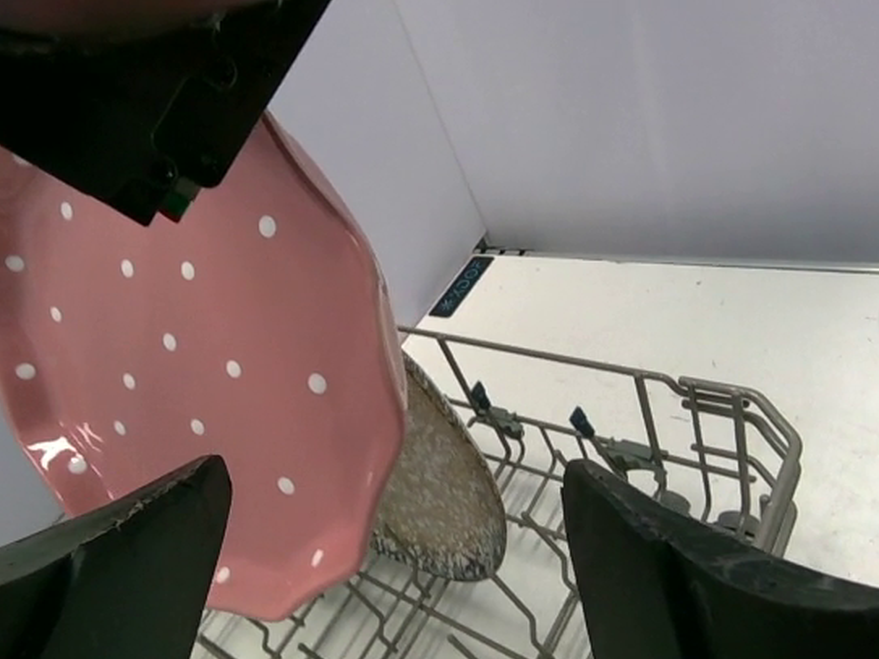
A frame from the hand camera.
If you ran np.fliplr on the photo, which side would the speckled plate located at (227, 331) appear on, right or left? right
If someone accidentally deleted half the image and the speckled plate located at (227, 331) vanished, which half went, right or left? left
